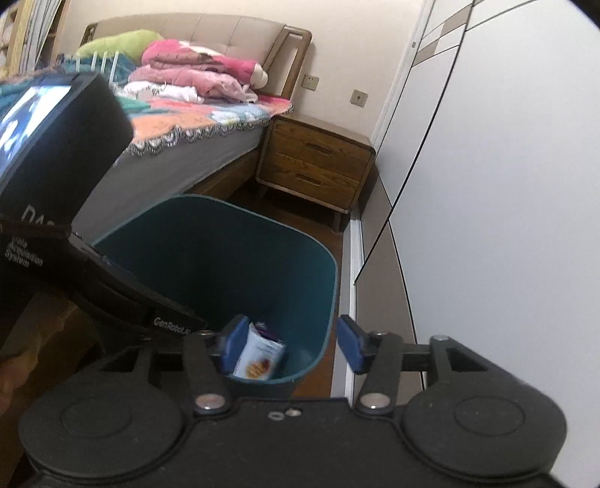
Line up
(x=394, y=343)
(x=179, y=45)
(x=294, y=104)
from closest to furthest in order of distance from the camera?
(x=394, y=343), (x=179, y=45), (x=294, y=104)

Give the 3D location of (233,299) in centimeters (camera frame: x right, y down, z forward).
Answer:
(-9.5, 6.6, 40.3)

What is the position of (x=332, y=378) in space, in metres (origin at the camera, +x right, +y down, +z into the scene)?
(0.095, 0.332, 0.694)

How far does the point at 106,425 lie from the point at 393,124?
1.392m

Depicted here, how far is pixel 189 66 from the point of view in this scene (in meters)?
0.766

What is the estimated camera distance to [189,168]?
63.8 cm

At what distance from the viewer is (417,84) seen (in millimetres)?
879

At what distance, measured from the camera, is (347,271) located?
3.263ft

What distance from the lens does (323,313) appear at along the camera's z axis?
0.266 m

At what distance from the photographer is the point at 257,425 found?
0.049m

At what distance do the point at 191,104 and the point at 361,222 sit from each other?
874 millimetres

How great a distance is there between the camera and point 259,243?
35.8cm

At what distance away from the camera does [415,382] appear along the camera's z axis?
0.338m

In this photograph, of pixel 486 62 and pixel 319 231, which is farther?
pixel 319 231

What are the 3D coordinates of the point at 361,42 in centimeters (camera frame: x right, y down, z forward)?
(34.6, -113.2, 113.8)

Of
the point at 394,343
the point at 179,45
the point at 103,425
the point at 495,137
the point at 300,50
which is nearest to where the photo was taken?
the point at 103,425

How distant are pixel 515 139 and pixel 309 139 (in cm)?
97.9

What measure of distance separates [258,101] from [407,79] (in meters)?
0.746

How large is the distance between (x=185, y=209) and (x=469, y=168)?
1.437 feet

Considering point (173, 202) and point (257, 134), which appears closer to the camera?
point (173, 202)

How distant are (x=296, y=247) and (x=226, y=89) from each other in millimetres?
777

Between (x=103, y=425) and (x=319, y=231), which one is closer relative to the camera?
(x=103, y=425)

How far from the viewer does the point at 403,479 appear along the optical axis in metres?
0.033
